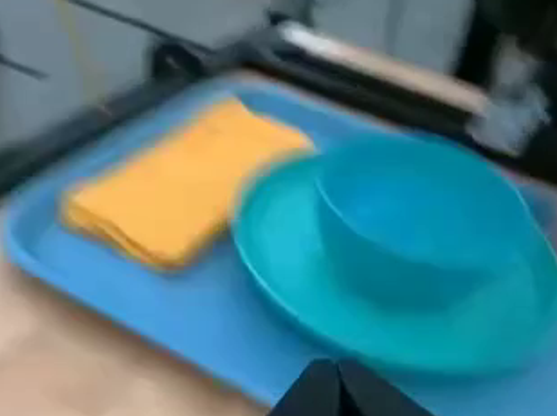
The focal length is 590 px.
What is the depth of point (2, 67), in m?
2.289
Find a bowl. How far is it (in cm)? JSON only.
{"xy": [417, 217], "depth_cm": 45.6}
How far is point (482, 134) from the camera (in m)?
0.626
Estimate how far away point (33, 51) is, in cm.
242.4
